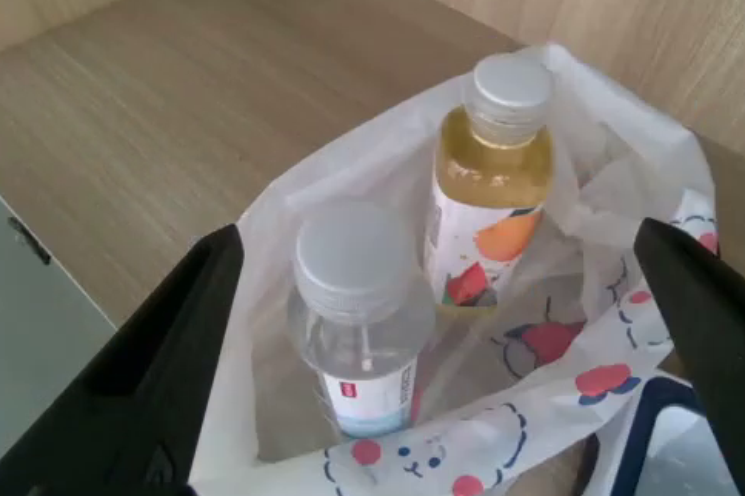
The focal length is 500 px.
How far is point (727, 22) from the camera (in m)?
0.399
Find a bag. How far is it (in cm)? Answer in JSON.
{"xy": [513, 399], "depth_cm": 23.3}
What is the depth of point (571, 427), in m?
0.225
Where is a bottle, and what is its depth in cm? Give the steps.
Pixel: (493, 167)
Edge pixels: (434, 174), (549, 188)
Span in the image = √((549 - 434)² + (188 - 174)²) = 116 px
True span ≈ 5.9 cm
Distance from the camera = focal length × true span / span in the image = 500 × 5.9 / 116 = 25.4 cm
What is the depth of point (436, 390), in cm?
31.2
